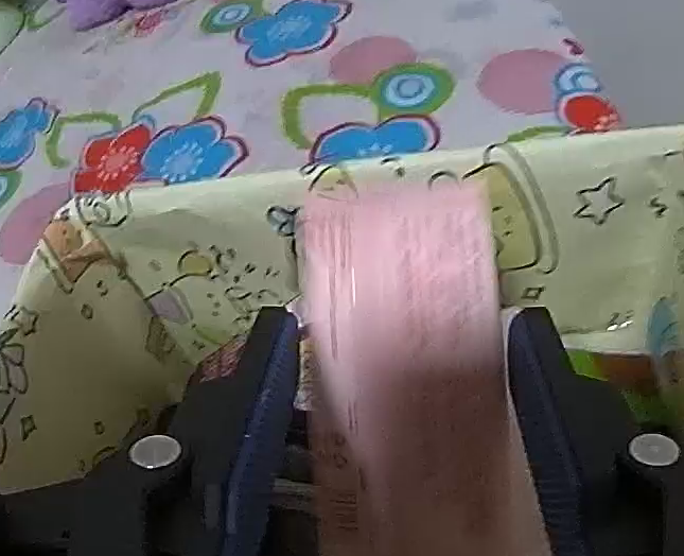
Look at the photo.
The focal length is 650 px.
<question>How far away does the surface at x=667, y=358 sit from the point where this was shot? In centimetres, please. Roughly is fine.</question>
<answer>Relative to the camera, the surface at x=667, y=358 sits at a depth of 18 cm.</answer>
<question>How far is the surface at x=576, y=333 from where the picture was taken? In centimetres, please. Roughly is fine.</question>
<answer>The surface at x=576, y=333 appears at a camera distance of 21 cm.</answer>
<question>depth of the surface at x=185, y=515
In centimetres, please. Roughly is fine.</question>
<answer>The z-distance from the camera to the surface at x=185, y=515 is 8 cm.</answer>
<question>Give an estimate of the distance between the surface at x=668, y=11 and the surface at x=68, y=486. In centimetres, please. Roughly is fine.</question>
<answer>The segment joining the surface at x=668, y=11 and the surface at x=68, y=486 has a length of 80 cm.</answer>
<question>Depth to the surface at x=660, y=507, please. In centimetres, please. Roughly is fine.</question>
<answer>The distance from the camera to the surface at x=660, y=507 comes out to 7 cm.</answer>
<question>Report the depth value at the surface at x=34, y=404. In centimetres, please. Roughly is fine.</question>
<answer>The distance from the camera to the surface at x=34, y=404 comes out to 17 cm.</answer>
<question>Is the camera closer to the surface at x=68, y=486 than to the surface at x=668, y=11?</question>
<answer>Yes</answer>
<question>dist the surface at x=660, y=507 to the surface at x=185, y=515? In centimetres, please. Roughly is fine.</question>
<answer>The 3D distance between the surface at x=660, y=507 and the surface at x=185, y=515 comes to 6 cm.</answer>
